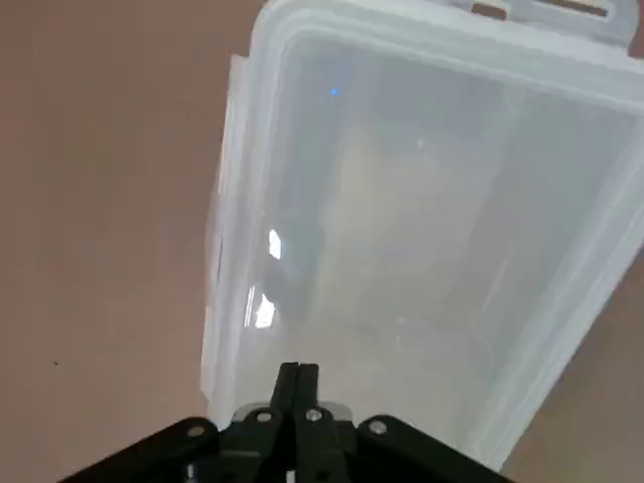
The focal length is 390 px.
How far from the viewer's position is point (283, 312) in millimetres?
303

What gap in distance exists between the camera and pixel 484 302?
292mm

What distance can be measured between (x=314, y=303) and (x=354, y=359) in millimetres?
61

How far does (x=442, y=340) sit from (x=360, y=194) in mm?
136

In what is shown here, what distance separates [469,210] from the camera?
26.4 cm

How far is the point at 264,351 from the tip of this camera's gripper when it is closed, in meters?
0.173

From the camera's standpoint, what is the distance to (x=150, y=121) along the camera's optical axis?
25.8 cm

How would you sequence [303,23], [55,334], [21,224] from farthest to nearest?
[55,334] → [21,224] → [303,23]

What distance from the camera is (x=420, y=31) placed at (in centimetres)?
15.6

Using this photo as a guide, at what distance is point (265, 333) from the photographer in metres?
0.312

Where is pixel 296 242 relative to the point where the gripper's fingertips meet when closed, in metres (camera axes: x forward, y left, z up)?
(0.123, 0.011, 0.055)

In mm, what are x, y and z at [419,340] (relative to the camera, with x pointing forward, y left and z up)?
(306, -75, -77)

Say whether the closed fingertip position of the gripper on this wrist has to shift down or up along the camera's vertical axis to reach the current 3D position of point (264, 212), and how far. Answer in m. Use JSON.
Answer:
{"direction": "up", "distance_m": 0.076}

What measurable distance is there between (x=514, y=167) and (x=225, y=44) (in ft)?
0.647

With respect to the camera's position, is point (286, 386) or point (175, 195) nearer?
point (286, 386)

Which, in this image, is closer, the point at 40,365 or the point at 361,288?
the point at 361,288

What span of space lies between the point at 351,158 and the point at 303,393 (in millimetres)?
168

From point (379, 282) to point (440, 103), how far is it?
0.129 m

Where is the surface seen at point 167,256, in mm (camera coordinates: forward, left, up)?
(300, 120, -10)

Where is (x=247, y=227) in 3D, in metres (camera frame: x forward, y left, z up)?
(0.269, 0.053, 0.011)

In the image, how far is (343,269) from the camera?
285mm

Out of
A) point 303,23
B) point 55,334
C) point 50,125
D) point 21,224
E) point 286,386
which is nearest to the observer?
point 286,386

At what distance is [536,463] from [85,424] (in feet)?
1.433

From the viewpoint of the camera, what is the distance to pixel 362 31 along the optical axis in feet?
0.514

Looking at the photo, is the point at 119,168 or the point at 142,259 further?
the point at 142,259

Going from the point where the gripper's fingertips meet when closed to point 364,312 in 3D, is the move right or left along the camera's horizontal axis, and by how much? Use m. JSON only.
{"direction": "right", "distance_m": 0.040}

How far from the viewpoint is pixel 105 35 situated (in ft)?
0.782
